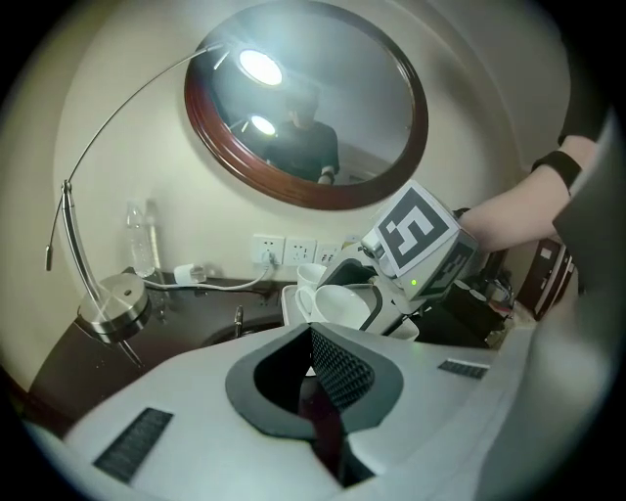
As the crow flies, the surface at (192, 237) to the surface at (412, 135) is 799 mm.
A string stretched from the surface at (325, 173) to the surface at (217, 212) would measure 308 mm.
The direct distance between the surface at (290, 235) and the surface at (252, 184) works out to 172 mm.
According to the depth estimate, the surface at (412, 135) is 393 mm from the camera.
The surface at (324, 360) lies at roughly 82 mm from the camera.
